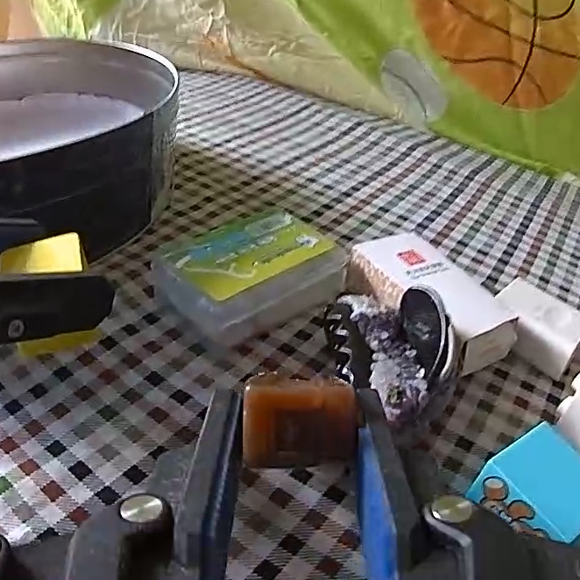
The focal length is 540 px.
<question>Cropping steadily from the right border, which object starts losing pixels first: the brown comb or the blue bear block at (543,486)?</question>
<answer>the blue bear block</answer>
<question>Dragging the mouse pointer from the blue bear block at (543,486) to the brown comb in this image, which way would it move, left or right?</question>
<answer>left</answer>
